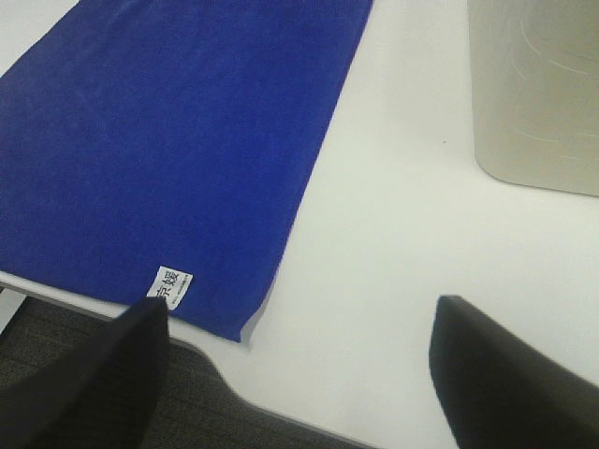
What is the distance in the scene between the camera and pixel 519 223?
390 millimetres

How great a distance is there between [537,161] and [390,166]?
117 millimetres

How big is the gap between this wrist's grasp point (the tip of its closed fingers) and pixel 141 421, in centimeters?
4.2

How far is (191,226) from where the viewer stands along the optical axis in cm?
37.7

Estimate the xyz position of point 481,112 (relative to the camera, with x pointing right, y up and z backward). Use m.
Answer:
(0.163, 0.086, -0.422)

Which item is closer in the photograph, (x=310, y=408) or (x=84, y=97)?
(x=310, y=408)

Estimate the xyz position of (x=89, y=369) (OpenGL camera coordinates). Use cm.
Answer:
(-3.6, -2.8, -8.2)

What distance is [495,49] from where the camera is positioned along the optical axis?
403mm

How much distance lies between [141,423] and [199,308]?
0.239 metres

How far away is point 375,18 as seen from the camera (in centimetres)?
53.6

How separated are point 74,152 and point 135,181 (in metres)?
0.066

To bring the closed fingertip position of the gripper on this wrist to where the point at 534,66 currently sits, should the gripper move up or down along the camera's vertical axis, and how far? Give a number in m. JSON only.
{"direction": "up", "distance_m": 0.129}

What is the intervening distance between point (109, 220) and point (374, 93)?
0.906 feet

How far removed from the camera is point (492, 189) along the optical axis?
0.408 metres

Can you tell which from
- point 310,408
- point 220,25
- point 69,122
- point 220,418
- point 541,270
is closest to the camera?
point 310,408

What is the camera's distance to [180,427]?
1.011 metres

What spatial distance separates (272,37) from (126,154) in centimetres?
20.8

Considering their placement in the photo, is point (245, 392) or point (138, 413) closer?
point (138, 413)

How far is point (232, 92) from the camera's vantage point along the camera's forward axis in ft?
1.520

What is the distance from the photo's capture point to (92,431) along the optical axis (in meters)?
0.078

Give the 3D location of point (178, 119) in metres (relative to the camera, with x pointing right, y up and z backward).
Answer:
(-0.114, 0.084, -0.441)

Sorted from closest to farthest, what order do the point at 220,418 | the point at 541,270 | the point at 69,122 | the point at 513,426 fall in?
1. the point at 513,426
2. the point at 541,270
3. the point at 69,122
4. the point at 220,418

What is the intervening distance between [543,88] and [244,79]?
0.271 meters

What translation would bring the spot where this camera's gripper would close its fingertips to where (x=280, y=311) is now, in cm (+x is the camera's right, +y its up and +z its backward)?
(-1.4, -4.4, -22.1)

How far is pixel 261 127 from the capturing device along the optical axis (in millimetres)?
439

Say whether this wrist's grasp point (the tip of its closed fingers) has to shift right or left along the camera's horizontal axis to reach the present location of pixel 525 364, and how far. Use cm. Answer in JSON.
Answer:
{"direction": "right", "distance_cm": 4.0}

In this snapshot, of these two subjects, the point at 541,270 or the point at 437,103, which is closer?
the point at 541,270
